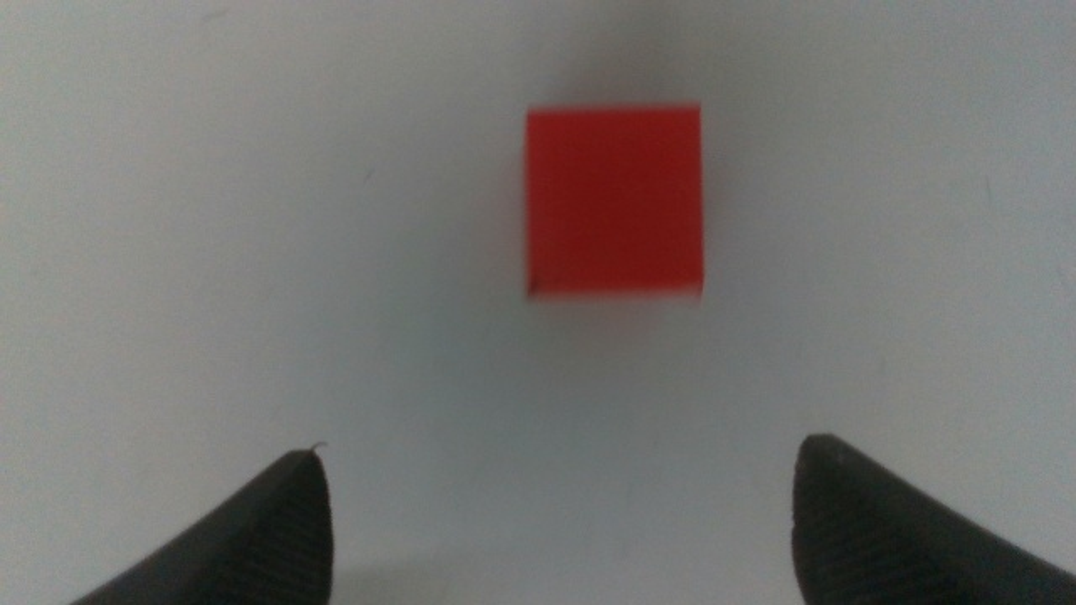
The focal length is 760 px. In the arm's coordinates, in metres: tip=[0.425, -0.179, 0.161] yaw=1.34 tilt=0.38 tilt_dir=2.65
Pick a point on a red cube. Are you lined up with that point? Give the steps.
Red cube: pixel (614, 157)
Where the gripper would land: (510, 394)
Offset right in the picture: about 0.028 m
Offset up in the picture: about 0.071 m
Picture right, in the arm's axes = (cos(yaw), sin(yaw)) = (cos(1.34), sin(1.34)) = (0.229, 0.973)
Picture up, in the arm's axes = (-sin(yaw), cos(yaw)) = (-0.973, 0.229)
Move = offset right * picture right + offset up * picture up = 0.028 * (0.229, 0.973) + 0.071 * (-0.973, 0.229) = (-0.063, 0.044) m
New position = tip + move = (0.425, -0.179) + (-0.063, 0.044) = (0.362, -0.135) m
Length of the move = sqrt((-0.063)^2 + 0.044^2) = 0.077 m
Lined up (within 0.02 m)? 0.077 >= 0.02, so no
